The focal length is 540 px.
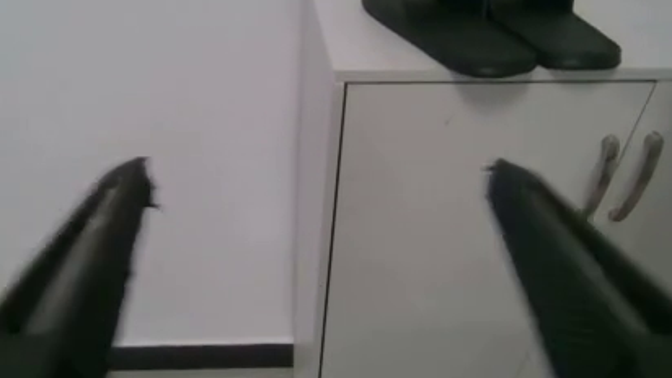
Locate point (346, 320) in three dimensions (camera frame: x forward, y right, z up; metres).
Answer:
(0.519, 0.008, -0.129)

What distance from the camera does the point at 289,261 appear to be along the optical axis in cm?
80.7

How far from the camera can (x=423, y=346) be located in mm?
568

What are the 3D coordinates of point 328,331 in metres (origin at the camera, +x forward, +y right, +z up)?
(0.527, -0.010, -0.143)

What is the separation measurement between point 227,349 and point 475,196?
605 mm

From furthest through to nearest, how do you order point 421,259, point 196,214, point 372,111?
point 196,214 > point 421,259 > point 372,111

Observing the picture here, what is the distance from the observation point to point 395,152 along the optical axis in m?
0.41

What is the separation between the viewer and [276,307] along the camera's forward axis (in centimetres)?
86.3

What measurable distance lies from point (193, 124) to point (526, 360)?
18.87 inches

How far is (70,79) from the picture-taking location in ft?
1.94

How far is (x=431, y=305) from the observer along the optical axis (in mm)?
526

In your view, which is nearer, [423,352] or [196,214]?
[423,352]

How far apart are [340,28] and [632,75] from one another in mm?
219

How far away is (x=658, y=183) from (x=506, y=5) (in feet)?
0.65

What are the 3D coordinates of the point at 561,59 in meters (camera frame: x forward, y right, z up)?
(0.382, 0.154, 0.089)

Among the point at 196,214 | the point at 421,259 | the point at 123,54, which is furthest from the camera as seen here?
the point at 196,214

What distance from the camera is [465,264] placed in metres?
0.50

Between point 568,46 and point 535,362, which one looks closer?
point 568,46

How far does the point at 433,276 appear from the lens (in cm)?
50.0

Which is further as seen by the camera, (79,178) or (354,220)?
(79,178)

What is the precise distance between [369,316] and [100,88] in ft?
1.33

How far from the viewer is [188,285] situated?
80.7 centimetres

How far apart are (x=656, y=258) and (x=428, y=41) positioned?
326 mm
